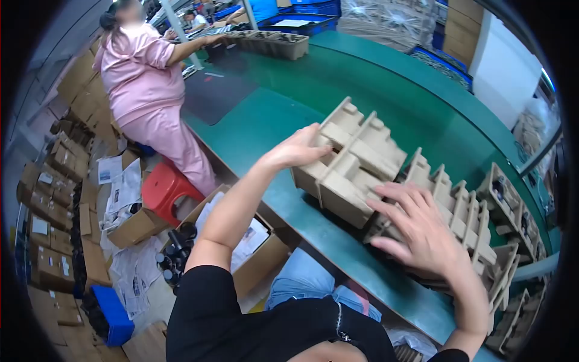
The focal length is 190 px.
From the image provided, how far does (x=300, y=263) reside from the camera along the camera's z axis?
56.4cm

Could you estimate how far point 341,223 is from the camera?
1.474 ft

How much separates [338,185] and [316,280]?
366mm

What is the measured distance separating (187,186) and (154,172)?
32.0cm

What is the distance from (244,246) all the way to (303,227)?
1.656 ft

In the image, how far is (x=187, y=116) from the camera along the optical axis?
0.791 meters

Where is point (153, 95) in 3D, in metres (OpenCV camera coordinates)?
(-0.571, -0.381, 0.578)

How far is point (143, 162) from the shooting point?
1803 mm

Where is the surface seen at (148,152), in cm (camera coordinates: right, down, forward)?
(-172.5, -39.8, 183.1)

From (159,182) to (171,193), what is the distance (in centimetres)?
13.8

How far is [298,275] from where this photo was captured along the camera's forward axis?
1.733 ft

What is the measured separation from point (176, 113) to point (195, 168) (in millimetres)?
331

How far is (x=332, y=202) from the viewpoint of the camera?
1.276 ft

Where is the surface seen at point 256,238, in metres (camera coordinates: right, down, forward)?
(-0.141, 0.264, 0.863)

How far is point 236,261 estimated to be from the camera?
810 millimetres

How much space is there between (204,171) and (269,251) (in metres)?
0.580

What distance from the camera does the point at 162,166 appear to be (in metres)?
1.050

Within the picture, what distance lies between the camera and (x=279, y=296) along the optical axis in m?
0.490
